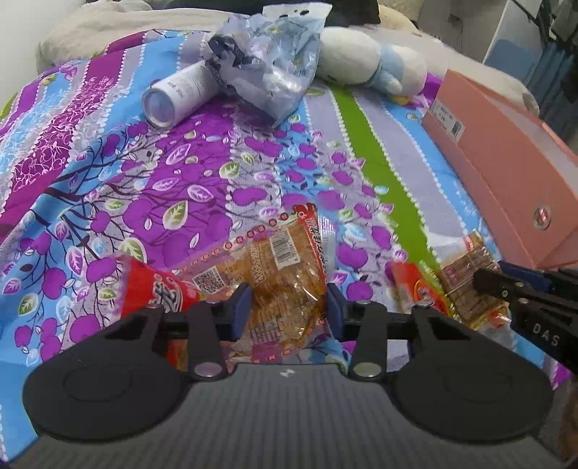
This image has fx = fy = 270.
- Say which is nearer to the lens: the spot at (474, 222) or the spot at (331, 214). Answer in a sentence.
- Of the spot at (474, 222) and the spot at (331, 214), nearest the camera position is the spot at (331, 214).
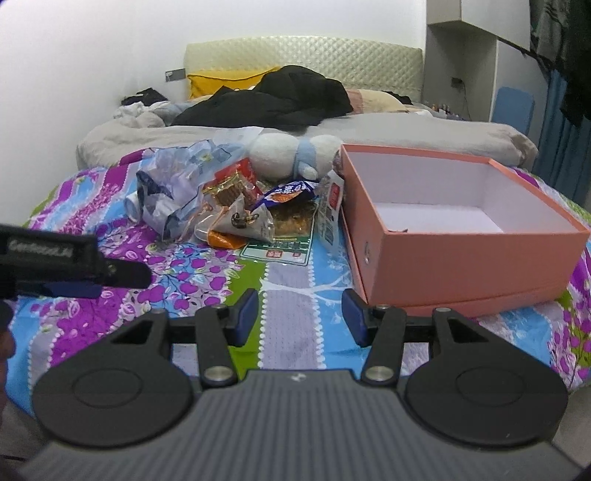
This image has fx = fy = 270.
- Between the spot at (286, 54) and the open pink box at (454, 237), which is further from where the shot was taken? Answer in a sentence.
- Between the open pink box at (454, 237) and the spot at (286, 54), the object deeper in the scene is the spot at (286, 54).
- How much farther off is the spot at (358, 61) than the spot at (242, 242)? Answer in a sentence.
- With the spot at (242, 242) set to zero depth, the spot at (358, 61) sits at 131.2 cm.
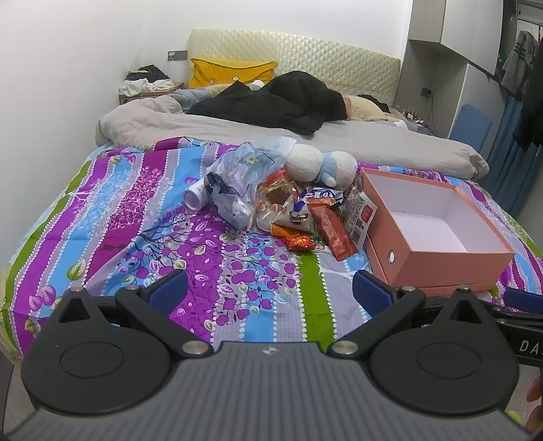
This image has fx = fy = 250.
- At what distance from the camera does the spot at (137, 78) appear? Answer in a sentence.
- Measured from the camera, the spot at (137, 78) is 155.2 cm away.
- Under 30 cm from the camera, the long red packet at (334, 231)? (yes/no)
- No.
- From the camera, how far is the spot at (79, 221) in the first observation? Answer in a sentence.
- Seen from the camera, the spot at (79, 221) in the first observation lies at a depth of 16.5 cm.
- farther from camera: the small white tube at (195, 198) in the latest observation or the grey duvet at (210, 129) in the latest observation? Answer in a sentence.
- Depth comparison of the small white tube at (195, 198) in the latest observation and the grey duvet at (210, 129) in the latest observation: the farther is the grey duvet.
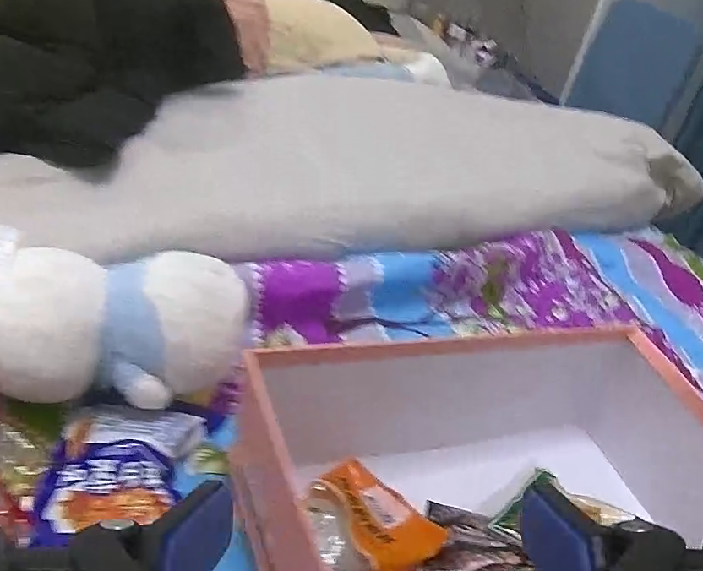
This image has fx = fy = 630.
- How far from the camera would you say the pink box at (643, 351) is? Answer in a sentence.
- The distance between the lens and the pink box at (643, 351) is 48.9 cm.
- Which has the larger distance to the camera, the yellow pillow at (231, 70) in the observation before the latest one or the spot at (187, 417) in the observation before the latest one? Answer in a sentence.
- Between the yellow pillow at (231, 70) in the observation before the latest one and the spot at (187, 417) in the observation before the latest one, the one lying at greater depth is the yellow pillow at (231, 70) in the observation before the latest one.
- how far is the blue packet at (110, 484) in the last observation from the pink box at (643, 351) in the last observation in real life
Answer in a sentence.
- Measured point to point, the pink box at (643, 351) in the last observation and the blue packet at (110, 484) in the last observation are 42.4 cm apart.
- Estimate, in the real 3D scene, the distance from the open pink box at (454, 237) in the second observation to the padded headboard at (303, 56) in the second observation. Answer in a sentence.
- The distance separating the open pink box at (454, 237) in the second observation and the padded headboard at (303, 56) in the second observation is roughly 195.7 cm.
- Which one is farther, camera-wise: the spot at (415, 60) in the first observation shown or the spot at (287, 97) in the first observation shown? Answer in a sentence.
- Of the pair the spot at (415, 60) in the first observation shown and the spot at (287, 97) in the first observation shown, the one farther out is the spot at (415, 60) in the first observation shown.
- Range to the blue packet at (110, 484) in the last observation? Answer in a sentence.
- The distance between the camera and the blue packet at (110, 484) in the last observation comes out to 37.0 cm.
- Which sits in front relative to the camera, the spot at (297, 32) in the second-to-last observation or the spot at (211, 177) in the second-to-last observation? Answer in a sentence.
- Comparing the spot at (297, 32) in the second-to-last observation and the spot at (211, 177) in the second-to-last observation, the smaller distance from the camera belongs to the spot at (211, 177) in the second-to-last observation.
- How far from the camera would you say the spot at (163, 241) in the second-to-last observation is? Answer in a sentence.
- The spot at (163, 241) in the second-to-last observation is at a depth of 44.9 cm.
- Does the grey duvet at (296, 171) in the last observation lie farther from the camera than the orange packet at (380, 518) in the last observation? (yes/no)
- Yes.
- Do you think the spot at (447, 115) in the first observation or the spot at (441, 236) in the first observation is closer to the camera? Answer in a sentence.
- In the depth comparison of the spot at (447, 115) in the first observation and the spot at (441, 236) in the first observation, the closer one is the spot at (441, 236) in the first observation.
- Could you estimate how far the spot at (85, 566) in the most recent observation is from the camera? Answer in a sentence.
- The distance from the camera to the spot at (85, 566) in the most recent observation is 7.8 cm.
